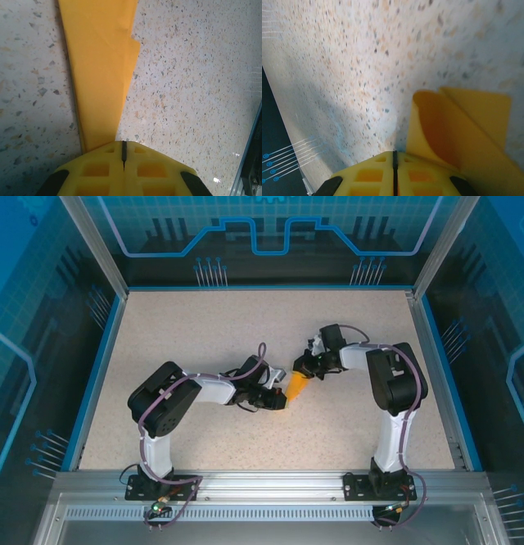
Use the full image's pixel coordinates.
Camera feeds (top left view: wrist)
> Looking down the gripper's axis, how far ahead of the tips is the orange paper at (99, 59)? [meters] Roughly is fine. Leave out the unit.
0.01
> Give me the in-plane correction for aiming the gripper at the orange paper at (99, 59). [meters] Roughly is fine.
left 0.01 and up 0.05
